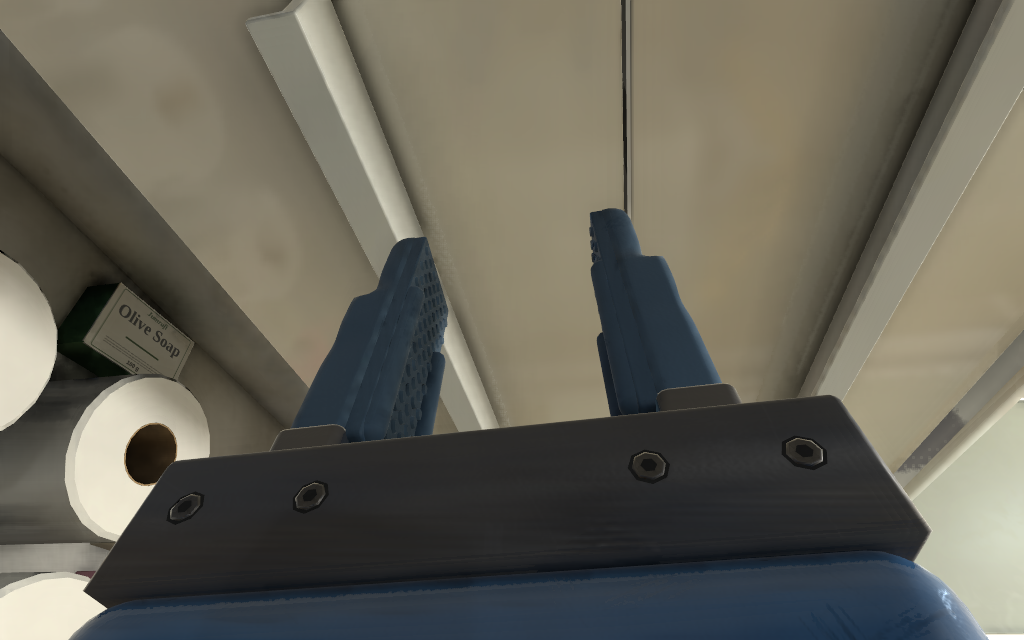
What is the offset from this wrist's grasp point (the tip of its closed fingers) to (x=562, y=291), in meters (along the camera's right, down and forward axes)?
(0.027, 0.001, 0.121)

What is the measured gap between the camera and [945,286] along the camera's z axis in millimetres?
261

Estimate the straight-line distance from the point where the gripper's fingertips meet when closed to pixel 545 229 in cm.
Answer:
9.4

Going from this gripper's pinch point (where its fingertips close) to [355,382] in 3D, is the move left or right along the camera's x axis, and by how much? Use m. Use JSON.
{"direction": "left", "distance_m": 0.031}

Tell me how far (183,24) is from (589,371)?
26.5cm

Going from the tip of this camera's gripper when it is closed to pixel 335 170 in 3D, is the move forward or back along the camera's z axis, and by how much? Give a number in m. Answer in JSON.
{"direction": "forward", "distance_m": 0.034}

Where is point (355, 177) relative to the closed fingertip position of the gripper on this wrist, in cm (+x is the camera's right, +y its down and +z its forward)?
(-6.0, -3.7, 3.6)

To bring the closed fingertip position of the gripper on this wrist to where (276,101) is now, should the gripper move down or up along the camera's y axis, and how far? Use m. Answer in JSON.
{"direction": "up", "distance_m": 0.070}

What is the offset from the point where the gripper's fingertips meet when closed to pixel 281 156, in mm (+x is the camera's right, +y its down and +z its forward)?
(-101, -54, 64)

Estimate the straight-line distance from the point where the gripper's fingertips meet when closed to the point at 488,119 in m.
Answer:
0.081

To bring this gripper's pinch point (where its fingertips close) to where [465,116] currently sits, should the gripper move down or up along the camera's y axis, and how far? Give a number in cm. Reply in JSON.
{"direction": "up", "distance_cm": 6.5}

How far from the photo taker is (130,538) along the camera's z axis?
6.4cm

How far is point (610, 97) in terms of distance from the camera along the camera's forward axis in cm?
19.3

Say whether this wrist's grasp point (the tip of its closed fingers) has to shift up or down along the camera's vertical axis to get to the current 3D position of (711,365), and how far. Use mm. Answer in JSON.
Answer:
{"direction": "down", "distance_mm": 25}

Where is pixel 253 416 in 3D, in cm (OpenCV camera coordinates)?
(-30.3, 11.3, 58.6)

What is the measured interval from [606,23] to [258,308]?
0.237 meters

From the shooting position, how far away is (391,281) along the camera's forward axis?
12.7cm

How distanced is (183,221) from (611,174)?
207mm

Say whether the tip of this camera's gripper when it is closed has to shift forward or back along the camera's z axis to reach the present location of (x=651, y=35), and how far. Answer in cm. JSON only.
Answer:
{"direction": "forward", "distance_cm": 2.3}

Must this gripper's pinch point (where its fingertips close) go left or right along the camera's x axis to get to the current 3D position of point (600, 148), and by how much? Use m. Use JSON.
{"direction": "right", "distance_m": 0.036}
